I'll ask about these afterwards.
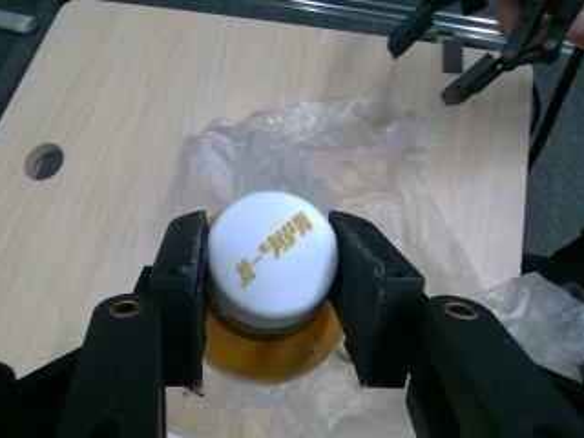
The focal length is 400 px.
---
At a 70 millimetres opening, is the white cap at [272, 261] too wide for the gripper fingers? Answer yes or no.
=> No.
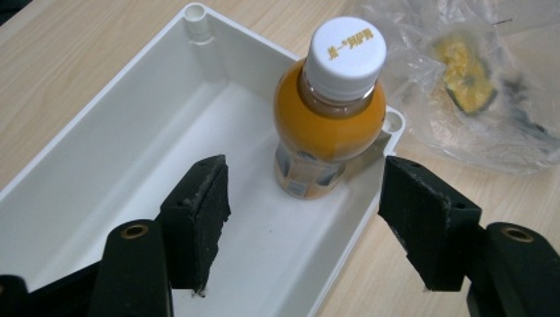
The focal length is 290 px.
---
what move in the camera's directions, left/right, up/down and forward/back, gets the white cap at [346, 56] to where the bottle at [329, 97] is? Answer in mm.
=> 5 left / 13 down / 11 forward
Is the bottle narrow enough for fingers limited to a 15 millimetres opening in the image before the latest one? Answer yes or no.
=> No.
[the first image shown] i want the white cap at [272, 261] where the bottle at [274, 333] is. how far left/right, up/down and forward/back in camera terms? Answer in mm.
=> 1 right / 18 down / 4 forward
